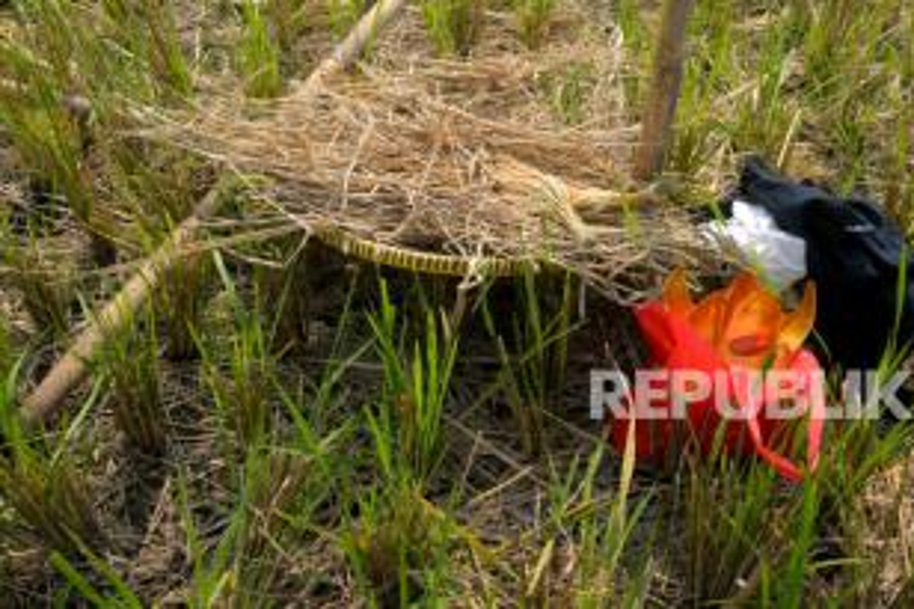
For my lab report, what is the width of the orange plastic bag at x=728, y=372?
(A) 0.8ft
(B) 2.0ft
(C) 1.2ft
(A) 0.8ft
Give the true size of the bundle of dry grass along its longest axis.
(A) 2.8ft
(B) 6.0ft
(A) 2.8ft
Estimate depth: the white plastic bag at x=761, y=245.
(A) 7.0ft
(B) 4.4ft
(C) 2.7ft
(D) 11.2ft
(B) 4.4ft
